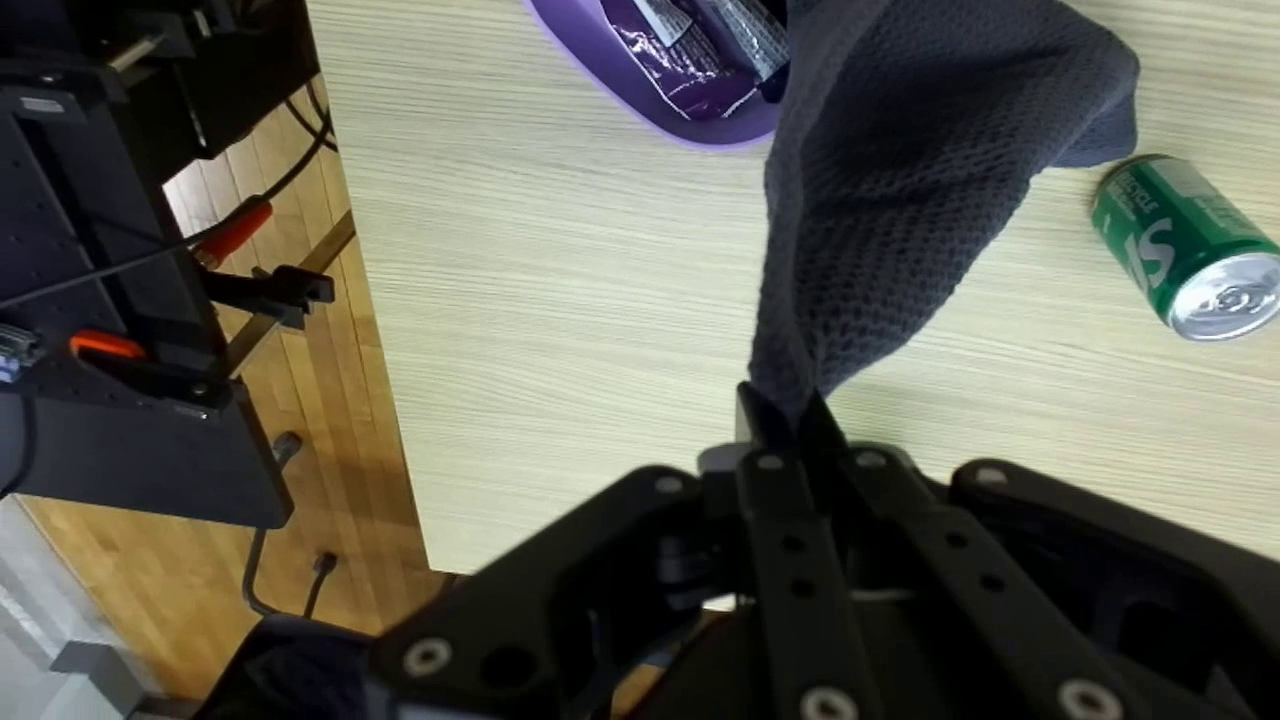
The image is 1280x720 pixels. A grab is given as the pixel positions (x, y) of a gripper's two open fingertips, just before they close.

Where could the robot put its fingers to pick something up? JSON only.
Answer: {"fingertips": [[163, 334], [234, 405]]}

